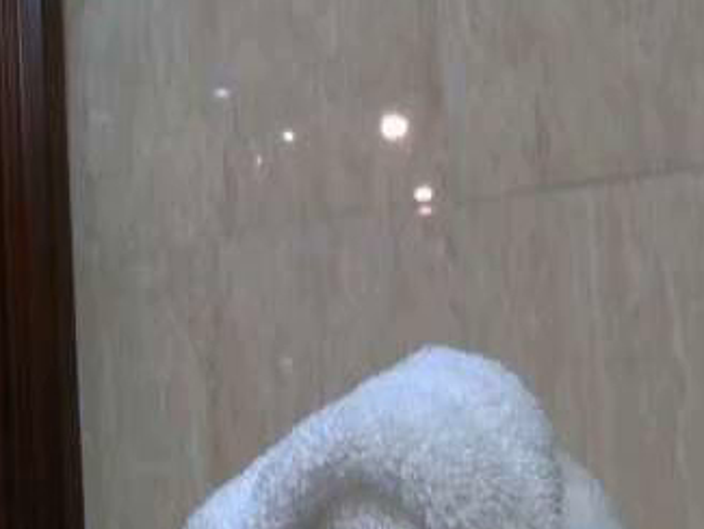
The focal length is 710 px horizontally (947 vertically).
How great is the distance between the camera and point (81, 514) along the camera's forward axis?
43.2cm

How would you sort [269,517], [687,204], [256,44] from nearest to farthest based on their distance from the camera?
[269,517]
[687,204]
[256,44]

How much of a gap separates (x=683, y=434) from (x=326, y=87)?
26.6cm

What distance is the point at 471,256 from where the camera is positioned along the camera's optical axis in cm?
41.7

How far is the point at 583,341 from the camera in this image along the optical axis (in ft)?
1.31

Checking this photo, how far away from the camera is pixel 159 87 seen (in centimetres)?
46.8

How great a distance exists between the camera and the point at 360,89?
443 millimetres

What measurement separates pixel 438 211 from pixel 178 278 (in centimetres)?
16.4

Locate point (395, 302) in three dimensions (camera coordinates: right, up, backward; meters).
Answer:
(0.027, -0.017, -0.423)

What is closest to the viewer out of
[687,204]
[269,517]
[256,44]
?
[269,517]

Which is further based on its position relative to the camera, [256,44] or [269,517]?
[256,44]

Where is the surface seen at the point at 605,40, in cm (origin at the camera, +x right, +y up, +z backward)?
(15.4, 10.2, -41.7)

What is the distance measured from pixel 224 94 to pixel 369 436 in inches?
13.07

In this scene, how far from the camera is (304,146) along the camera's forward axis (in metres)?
0.45

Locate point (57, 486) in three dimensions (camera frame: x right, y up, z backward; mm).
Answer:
(-170, -98, -427)

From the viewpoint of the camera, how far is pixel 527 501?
14.8cm

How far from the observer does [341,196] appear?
43.7 centimetres

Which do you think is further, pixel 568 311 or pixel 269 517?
pixel 568 311

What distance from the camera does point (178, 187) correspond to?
458mm

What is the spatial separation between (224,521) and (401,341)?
26.1 centimetres

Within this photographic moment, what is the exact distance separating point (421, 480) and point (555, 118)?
1.008ft

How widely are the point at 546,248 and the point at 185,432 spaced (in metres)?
0.23

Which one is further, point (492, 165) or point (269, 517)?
point (492, 165)
